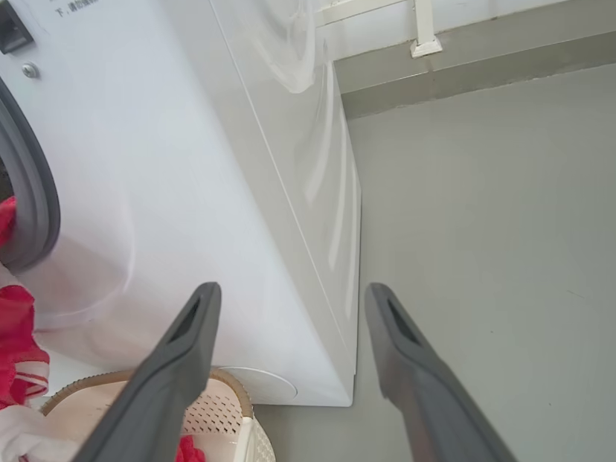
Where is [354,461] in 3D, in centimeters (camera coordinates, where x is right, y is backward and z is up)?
(5.3, -41.0, -26.3)

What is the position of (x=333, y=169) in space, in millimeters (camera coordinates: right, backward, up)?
(34, -481, 80)

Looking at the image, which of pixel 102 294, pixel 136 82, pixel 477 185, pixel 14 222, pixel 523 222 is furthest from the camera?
pixel 477 185

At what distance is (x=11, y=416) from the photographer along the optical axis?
262 mm

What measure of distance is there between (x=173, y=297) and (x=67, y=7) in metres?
0.221

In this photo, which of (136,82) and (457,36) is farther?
(457,36)

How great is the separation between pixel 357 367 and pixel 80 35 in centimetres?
46.4

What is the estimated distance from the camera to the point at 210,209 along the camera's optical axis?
233 mm

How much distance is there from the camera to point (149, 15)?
0.156 meters

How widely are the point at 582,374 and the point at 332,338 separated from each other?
288mm

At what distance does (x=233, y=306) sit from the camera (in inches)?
12.02

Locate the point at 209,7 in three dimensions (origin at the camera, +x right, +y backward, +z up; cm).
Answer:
(-5.4, -19.4, 12.2)

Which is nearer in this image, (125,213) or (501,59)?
(125,213)

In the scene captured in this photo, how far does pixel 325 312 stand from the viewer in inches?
14.33

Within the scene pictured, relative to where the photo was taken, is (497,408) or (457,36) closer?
(497,408)

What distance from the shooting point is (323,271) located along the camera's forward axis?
0.374 metres

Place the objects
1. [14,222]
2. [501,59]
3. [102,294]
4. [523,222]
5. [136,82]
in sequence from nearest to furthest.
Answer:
[136,82] → [14,222] → [102,294] → [523,222] → [501,59]

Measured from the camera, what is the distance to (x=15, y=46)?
185 mm

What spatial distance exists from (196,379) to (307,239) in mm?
250

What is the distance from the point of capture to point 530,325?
474 millimetres

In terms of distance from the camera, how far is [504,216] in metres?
0.617

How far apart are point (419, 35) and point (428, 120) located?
9.20 inches

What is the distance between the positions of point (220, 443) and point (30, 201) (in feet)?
1.158
